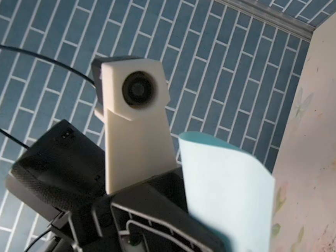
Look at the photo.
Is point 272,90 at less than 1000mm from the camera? Yes.
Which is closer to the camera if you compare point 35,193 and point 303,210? Point 35,193.
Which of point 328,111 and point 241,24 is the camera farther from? Point 241,24.
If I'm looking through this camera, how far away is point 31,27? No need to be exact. About 767mm.
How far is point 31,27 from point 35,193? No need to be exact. About 610mm.
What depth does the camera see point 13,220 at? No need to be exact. About 752mm.
